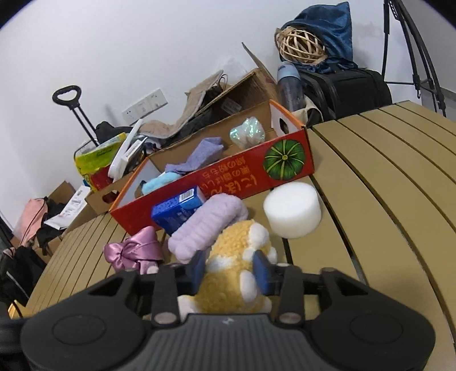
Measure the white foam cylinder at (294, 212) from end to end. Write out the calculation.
Physical span ≈ 6.0 cm
Endpoints: (284, 184), (304, 236)
Span in the image = √((304 - 284)² + (236 - 184)²) = 56 px
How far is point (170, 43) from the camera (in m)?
0.722
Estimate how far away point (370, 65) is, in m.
0.688
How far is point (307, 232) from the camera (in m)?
0.205
